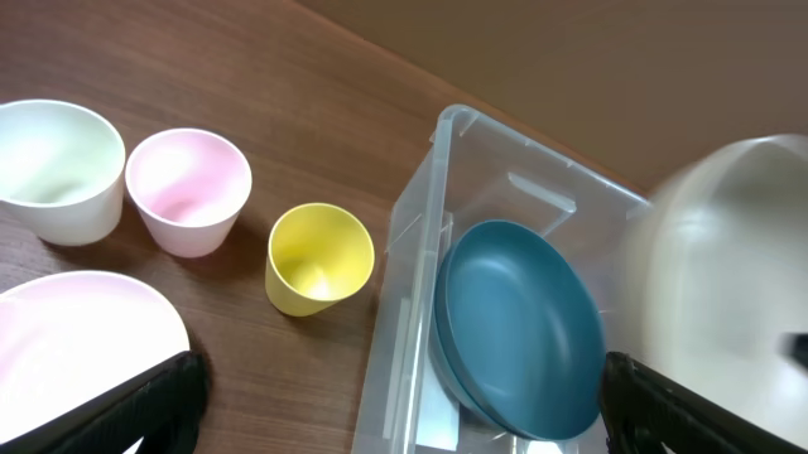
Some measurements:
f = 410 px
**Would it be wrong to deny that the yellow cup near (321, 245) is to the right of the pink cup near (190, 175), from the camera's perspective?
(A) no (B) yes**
B

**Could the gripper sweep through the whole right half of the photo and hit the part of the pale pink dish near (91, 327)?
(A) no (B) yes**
A

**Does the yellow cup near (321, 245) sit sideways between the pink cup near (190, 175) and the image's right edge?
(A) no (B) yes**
B

